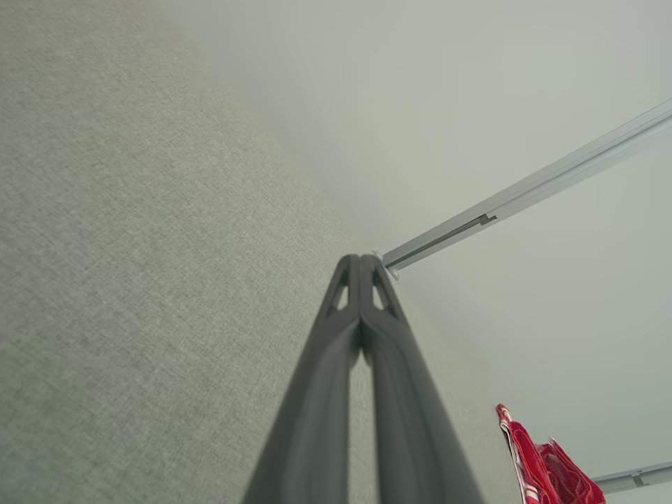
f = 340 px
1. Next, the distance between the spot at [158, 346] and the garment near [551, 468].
25.0 inches
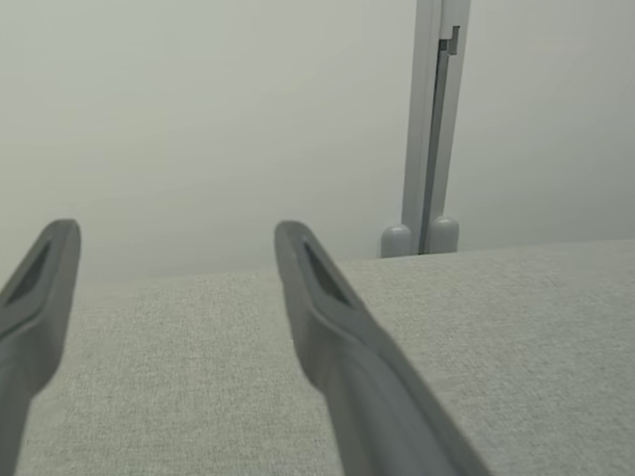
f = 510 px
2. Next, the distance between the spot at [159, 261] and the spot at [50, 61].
12.2 inches
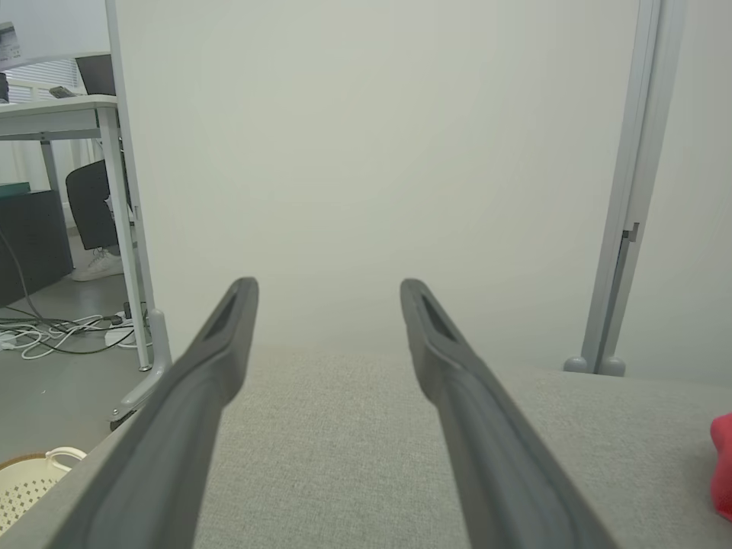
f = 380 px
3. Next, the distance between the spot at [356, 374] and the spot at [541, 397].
8.0 inches
